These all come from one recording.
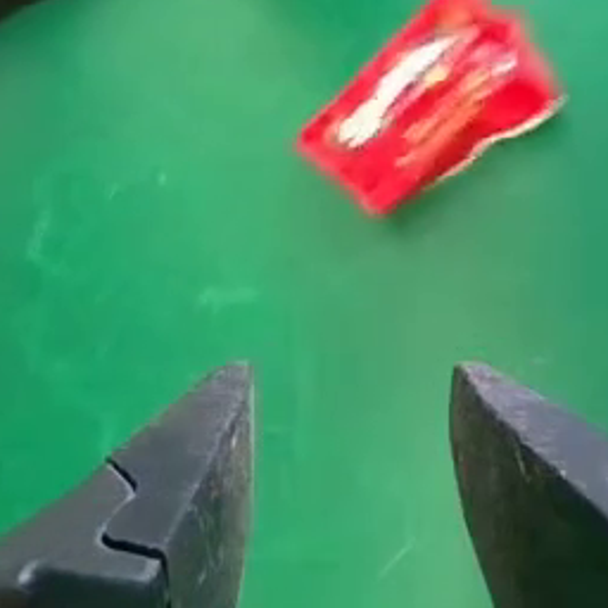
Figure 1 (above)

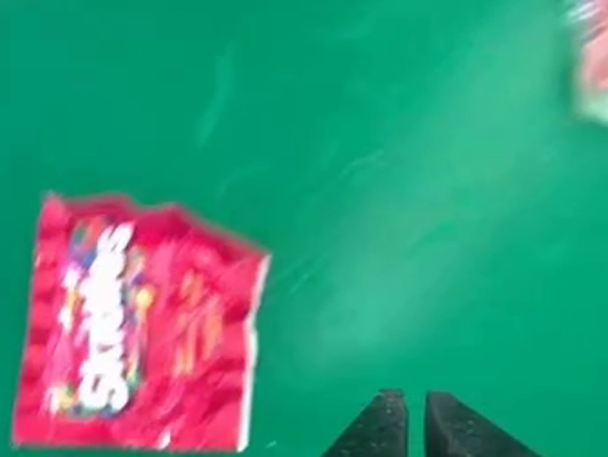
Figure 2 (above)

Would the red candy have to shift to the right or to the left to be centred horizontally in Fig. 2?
right

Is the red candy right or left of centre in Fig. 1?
right

